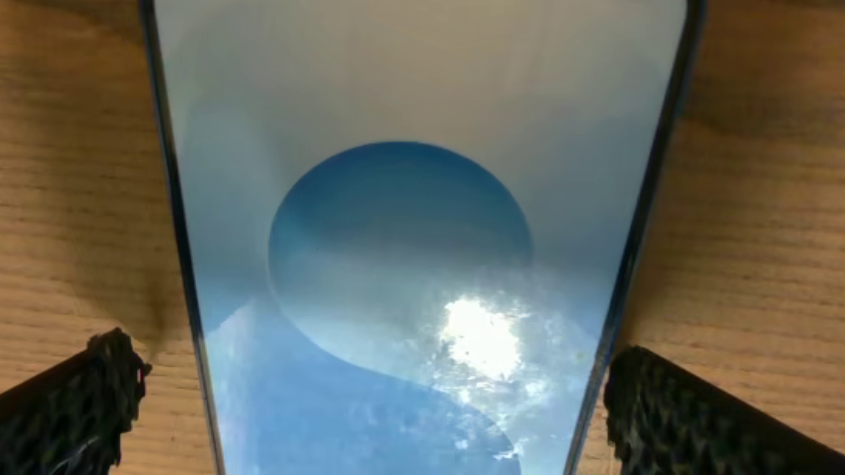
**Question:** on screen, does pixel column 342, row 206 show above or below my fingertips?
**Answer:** Above

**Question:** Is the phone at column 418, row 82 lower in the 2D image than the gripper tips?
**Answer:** No

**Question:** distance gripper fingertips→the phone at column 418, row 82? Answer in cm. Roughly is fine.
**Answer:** Roughly 6 cm

